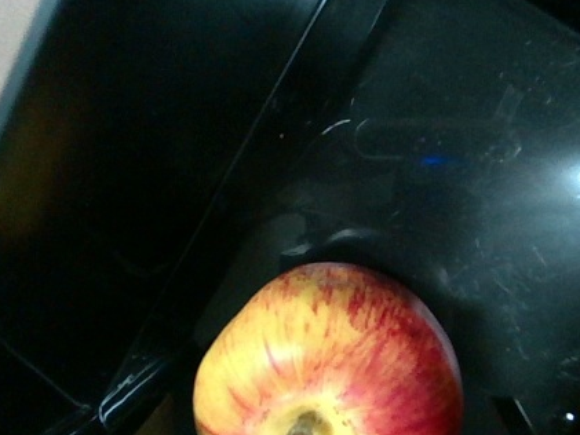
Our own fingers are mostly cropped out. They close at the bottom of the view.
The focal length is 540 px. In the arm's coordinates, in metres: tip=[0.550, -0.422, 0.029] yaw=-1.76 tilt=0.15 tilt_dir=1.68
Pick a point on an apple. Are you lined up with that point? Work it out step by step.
Apple: at (329, 397)
Going straight down, the gripper lands at: (330, 426)
Error right in the picture ≈ 0.007 m
Error up in the picture ≈ 0.027 m
Picture right, in the arm's axes = (cos(yaw), sin(yaw)) = (cos(-1.76), sin(-1.76)) = (-0.188, -0.982)
Picture up, in the arm's axes = (-sin(yaw), cos(yaw)) = (0.982, -0.188)
Move = error right × picture right + error up × picture up = 0.007 × (-0.188, -0.982) + 0.027 × (0.982, -0.188) = (0.025, -0.012) m
Target = tip + move = (0.550, -0.422) + (0.025, -0.012) = (0.575, -0.434) m
Distance to move = √(0.025² + (-0.012)²) = 0.028 m
Lined up (within 0.02 m)? 0.028 ≥ 0.02, so no
